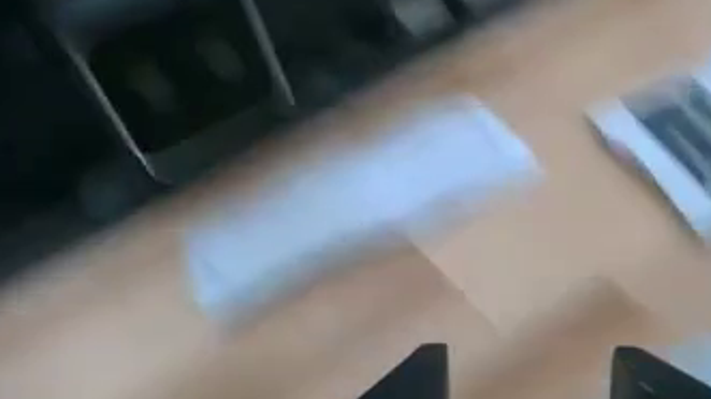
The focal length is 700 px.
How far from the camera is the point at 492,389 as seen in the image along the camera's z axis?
0.460ft

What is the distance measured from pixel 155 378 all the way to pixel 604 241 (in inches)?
4.36

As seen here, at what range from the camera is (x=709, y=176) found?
0.17 meters

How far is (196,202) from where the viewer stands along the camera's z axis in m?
0.22

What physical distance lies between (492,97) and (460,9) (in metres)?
0.06

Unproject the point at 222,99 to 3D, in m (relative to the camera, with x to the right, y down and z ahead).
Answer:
(-0.037, -0.028, 0.210)

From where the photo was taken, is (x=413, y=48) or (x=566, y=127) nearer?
(x=566, y=127)

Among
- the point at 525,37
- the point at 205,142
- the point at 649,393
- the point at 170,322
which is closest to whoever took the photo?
the point at 649,393

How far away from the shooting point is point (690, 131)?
0.588 feet

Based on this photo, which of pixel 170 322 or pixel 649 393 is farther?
pixel 170 322

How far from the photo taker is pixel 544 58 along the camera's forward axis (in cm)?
22.5

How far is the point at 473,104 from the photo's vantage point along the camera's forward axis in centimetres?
21.6

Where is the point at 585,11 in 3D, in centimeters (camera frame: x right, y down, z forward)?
(8.1, -6.6, 24.0)

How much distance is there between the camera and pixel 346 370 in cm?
15.5

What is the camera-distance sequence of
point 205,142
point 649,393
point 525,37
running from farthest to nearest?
point 525,37
point 205,142
point 649,393

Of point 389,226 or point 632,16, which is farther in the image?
point 632,16

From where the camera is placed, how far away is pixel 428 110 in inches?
8.66

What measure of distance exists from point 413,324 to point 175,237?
0.265 ft

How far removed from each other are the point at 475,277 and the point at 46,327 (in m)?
0.11

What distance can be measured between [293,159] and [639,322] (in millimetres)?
117

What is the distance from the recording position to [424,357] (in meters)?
0.10

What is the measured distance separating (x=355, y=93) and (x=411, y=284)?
85mm

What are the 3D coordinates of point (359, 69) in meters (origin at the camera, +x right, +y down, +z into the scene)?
(0.002, -0.042, 0.236)
